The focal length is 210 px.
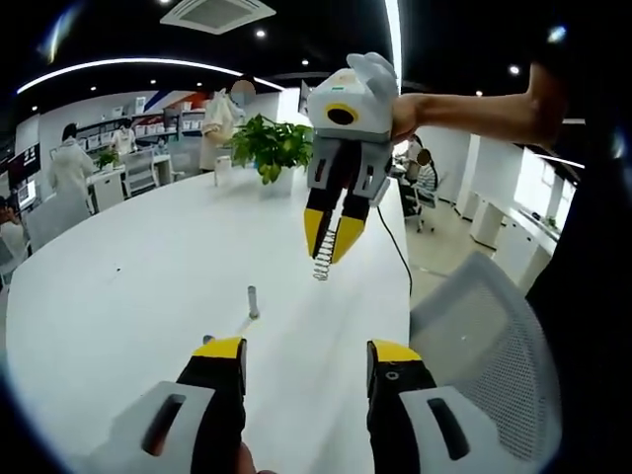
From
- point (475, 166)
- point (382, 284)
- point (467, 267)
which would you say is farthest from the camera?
point (475, 166)

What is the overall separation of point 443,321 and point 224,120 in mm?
1632

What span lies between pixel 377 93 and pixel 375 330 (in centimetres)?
31.3

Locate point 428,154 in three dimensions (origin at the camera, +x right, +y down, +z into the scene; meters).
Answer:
(1.636, -1.291, 2.379)

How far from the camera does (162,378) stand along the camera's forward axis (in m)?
0.177

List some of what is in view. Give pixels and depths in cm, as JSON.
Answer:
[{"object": "plant", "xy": [272, 148], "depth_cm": 69.3}]

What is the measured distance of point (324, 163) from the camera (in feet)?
0.660

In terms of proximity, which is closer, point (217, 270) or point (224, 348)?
point (224, 348)

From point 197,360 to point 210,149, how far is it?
1.634 meters

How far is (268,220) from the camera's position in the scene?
0.616 meters

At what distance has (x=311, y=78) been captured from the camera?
176.38 inches

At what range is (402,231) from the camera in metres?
0.657

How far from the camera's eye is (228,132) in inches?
50.15

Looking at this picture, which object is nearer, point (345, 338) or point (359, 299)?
point (345, 338)

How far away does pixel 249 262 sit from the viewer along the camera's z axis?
0.425m

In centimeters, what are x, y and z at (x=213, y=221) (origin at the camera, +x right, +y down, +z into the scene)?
(-29.0, -7.5, 57.4)

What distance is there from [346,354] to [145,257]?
0.475 m

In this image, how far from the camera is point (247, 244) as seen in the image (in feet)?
1.587
